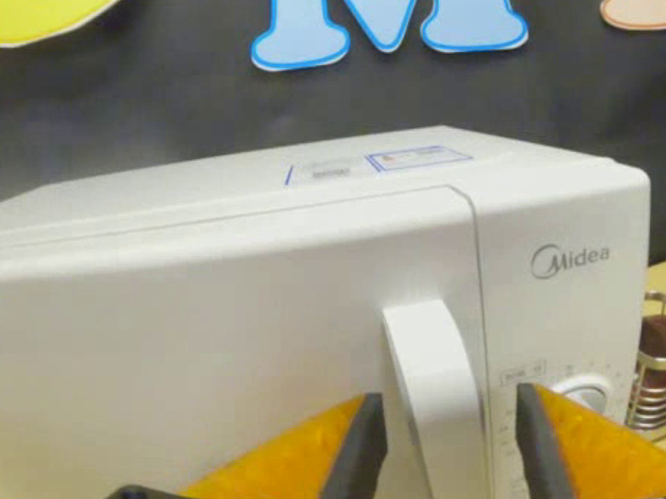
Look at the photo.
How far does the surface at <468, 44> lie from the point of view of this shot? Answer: 50.0cm
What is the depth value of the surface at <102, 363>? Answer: 15.3cm
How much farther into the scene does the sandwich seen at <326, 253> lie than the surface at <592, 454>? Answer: Not in the image
